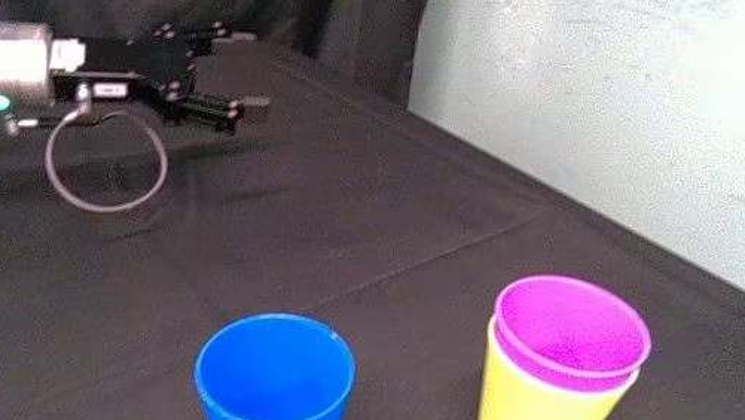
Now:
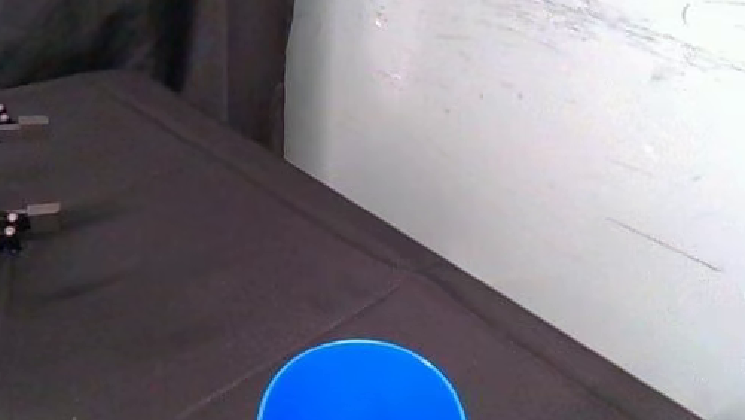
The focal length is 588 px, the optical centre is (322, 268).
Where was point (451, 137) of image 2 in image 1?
[571, 118]
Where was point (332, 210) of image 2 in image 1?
[469, 157]
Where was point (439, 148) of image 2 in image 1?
[557, 129]
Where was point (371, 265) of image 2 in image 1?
[509, 200]
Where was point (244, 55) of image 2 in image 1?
[377, 35]
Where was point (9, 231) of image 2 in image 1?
[231, 114]
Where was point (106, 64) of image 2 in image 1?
[254, 35]
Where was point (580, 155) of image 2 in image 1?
[706, 133]
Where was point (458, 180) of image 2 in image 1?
[574, 160]
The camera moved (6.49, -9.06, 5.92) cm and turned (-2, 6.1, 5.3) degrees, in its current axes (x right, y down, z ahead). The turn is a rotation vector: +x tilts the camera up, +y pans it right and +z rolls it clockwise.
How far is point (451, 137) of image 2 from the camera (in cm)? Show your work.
Same point in image 1: (571, 118)
Lens distortion: small
Without the rotation = (571, 118) rotated by (2, -6.1, -5.3) degrees = (487, 83)
Shift in y = 83 − 137 = -54 px
Pixels from centre = 83 − 268 = -185 px
Depth = (focal length × move down − pixels from centre × move ahead) / shift = (588 × (-9.06) − (-185) × 5.92) / (-54) = (-5327.28 − (-1095.2)) / (-54) = -4232.08 / (-54) = 78.4 cm
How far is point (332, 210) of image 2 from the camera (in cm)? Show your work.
Same point in image 1: (469, 157)
Lens distortion: small
Without the rotation = (469, 157) rotated by (2, -6.1, -5.3) degrees = (393, 128)
Shift in y = 128 − 210 = -82 px
Pixels from centre = 128 − 268 = -140 px
Depth = (focal length × move down − pixels from centre × move ahead) / shift = (588 × (-9.06) − (-140) × 5.92) / (-82) = (-5327.28 − (-828.8)) / (-82) = -4498.48 / (-82) = 54.9 cm
